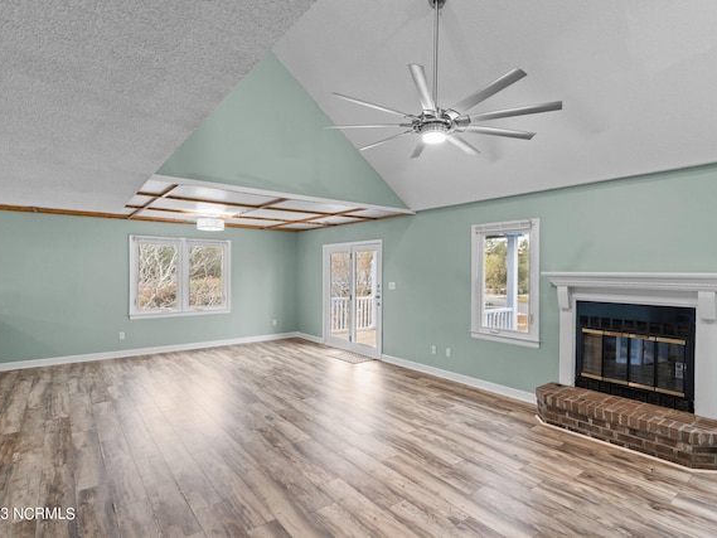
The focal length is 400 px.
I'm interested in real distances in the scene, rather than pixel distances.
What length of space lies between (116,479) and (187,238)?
16.7 ft

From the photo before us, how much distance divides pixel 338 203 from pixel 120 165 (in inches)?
118

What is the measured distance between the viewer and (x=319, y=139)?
516 cm

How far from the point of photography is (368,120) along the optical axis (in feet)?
15.6

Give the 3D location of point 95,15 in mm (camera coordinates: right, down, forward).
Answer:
(-591, -569, 919)

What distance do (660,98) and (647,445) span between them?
2.73 meters

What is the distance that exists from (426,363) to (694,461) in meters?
3.22

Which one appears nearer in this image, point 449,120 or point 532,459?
point 449,120

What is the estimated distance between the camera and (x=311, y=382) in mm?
5368

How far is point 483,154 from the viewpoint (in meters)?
4.29

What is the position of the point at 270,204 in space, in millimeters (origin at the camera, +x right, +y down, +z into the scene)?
(-1166, -855, 5393)

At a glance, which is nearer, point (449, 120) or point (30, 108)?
point (30, 108)

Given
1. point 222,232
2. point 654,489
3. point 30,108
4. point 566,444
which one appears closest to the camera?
point 30,108

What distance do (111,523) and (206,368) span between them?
370 cm

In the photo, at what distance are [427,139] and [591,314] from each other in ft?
8.89

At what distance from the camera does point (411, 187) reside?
550cm

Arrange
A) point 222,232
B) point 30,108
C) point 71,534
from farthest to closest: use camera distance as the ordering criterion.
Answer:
point 222,232
point 71,534
point 30,108

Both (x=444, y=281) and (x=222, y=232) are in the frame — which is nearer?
(x=444, y=281)

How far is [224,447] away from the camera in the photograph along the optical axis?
343 centimetres

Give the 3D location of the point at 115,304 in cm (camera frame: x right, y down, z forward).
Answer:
(-399, 58, 673)

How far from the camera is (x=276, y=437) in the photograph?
363cm

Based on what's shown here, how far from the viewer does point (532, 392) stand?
453 cm

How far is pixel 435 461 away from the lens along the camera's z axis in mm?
3164
